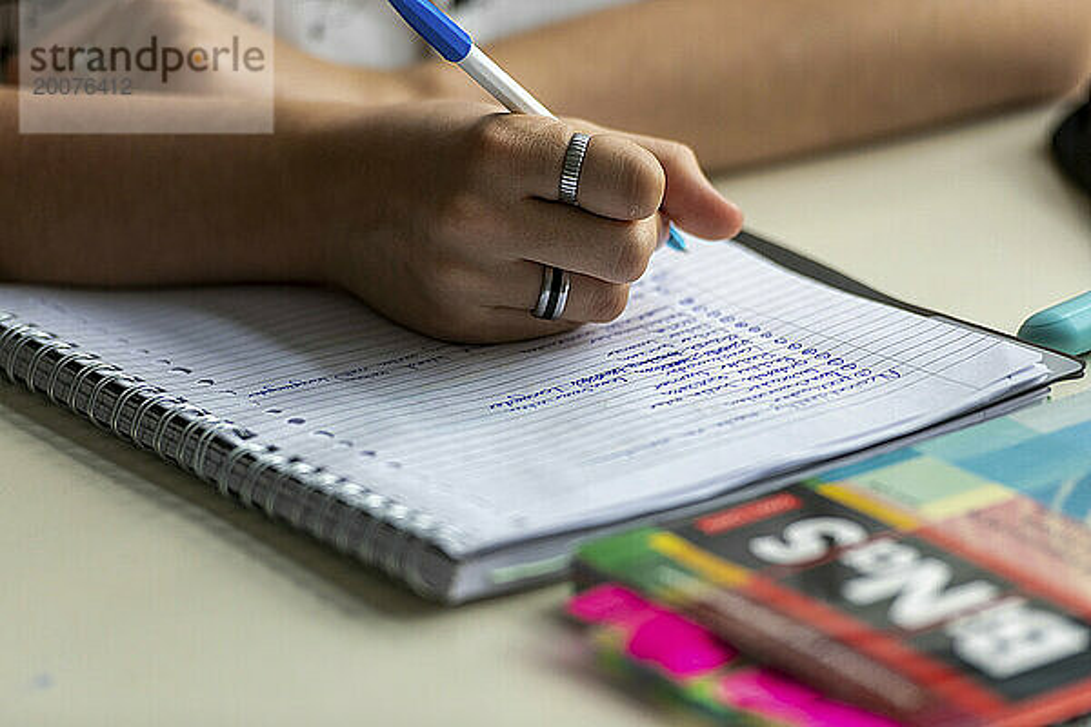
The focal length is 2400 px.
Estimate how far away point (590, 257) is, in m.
0.688
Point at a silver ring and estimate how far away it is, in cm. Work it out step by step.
Pixel: (573, 168)
Edges: (566, 202), (580, 133)
Apparent size = √((580 − 566)² + (202 − 133)²) = 70 px
Actual size ≈ 2.0 cm
Distance from the camera = focal length × actual size ÷ apparent size = 2400 × 2.0 ÷ 70 = 68.6 cm
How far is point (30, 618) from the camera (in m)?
0.582
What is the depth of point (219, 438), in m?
0.635
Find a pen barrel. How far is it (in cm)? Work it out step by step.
Pixel: (500, 84)
Edges: (466, 57), (551, 117)
Apparent size = √((551 − 466)² + (117 − 57)²) = 104 px
Actual size ≈ 3.1 cm
Distance from the camera = focal length × actual size ÷ apparent size = 2400 × 3.1 ÷ 104 = 71.5 cm
